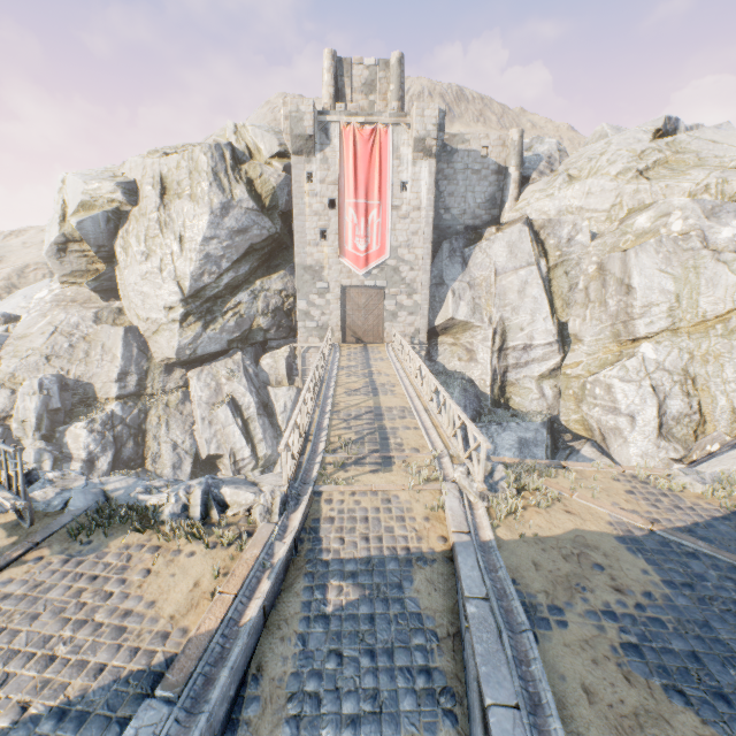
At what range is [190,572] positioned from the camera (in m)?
6.03

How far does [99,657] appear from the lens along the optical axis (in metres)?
4.68

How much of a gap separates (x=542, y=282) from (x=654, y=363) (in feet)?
26.9

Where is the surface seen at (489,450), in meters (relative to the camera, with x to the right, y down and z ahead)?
(7.22, 4.89, 21.89)

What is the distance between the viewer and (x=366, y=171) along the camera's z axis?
75.6 ft

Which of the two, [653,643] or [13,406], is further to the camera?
[13,406]

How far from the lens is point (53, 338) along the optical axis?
25234 millimetres

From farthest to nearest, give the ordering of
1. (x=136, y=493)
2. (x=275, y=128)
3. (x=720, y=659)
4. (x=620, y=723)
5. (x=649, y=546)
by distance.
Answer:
(x=275, y=128), (x=136, y=493), (x=649, y=546), (x=720, y=659), (x=620, y=723)

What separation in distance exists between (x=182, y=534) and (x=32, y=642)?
2241 mm

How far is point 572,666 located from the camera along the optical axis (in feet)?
15.3

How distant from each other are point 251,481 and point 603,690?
7232 mm

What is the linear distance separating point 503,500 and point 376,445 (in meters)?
3.68

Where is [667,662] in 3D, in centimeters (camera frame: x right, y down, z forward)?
(383, 377, 471)

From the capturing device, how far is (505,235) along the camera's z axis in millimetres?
25328

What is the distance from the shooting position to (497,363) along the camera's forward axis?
78.9 ft

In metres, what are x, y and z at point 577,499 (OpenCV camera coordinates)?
(4.62, 2.90, 8.11)

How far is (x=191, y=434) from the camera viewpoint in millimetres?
24312

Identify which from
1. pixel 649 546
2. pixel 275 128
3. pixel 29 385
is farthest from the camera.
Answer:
pixel 275 128

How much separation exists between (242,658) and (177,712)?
0.87 m

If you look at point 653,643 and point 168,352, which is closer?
point 653,643

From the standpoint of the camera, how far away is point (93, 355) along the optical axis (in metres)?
25.0

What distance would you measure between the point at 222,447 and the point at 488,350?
18.6 metres

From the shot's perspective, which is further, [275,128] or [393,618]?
[275,128]
